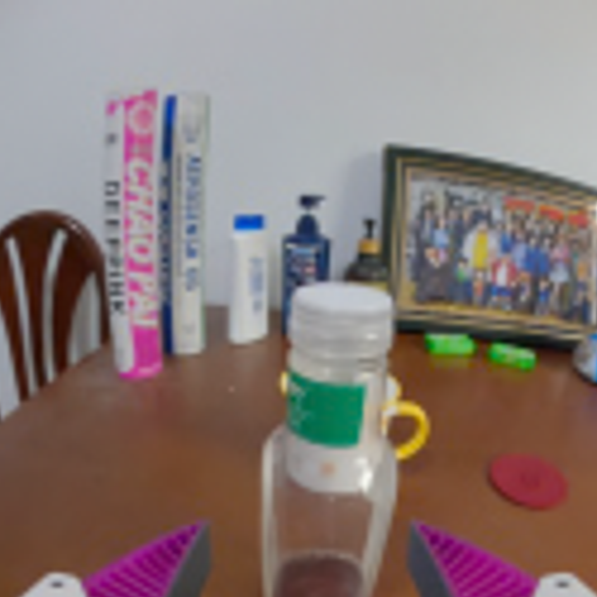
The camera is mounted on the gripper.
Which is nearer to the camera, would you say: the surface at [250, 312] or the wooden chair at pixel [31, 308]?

the surface at [250, 312]

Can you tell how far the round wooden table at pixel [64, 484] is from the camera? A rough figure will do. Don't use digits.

thirty-one centimetres

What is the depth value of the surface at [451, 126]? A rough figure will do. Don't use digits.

seventy-four centimetres

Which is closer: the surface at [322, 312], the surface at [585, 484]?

the surface at [322, 312]

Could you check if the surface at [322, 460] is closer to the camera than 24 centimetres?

yes

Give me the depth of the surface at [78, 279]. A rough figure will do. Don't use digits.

seventy-nine centimetres

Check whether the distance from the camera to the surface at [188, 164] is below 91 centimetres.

yes

